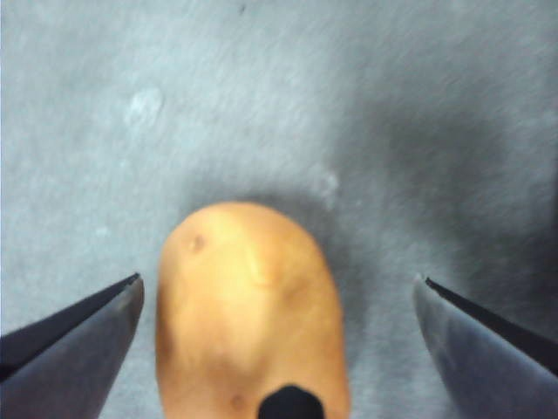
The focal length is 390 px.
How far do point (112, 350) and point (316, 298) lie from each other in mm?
57

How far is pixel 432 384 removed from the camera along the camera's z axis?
149mm

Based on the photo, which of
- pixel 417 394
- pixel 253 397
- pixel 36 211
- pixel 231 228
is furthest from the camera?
pixel 36 211

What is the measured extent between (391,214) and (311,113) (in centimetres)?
5.8

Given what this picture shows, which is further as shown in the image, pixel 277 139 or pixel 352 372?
pixel 277 139

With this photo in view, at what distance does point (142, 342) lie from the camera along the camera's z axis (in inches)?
6.31

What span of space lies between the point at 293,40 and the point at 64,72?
0.113 meters

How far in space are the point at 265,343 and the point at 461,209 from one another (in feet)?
0.343

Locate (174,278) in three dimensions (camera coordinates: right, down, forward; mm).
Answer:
(-34, 22, 122)

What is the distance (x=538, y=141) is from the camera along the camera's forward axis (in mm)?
166

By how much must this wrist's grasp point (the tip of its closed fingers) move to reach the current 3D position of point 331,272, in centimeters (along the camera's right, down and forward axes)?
(1.9, 0.1, 2.8)

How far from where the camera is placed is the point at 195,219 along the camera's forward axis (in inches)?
5.14

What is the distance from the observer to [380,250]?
162 millimetres

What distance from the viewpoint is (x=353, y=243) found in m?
0.164

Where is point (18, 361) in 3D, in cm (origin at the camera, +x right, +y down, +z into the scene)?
(-5.1, 2.9, 7.5)

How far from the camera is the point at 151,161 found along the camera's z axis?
179mm

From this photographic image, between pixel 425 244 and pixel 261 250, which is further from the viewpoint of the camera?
pixel 425 244

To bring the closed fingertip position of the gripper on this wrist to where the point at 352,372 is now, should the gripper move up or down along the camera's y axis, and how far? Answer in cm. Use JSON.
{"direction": "down", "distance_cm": 3.7}

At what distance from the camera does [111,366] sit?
0.107 m

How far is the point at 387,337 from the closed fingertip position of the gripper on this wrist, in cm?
5.1

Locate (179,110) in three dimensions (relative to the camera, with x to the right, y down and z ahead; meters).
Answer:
(-0.050, -0.046, 0.185)

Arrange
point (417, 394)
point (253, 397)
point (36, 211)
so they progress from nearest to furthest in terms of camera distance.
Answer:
point (253, 397) < point (417, 394) < point (36, 211)

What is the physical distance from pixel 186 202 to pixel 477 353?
12.4 cm

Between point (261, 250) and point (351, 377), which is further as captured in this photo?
point (351, 377)

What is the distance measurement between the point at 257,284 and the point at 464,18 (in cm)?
16.2

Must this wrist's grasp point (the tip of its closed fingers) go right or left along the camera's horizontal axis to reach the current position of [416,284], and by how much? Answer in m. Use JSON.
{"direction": "right", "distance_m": 0.045}

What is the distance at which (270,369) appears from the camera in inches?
3.97
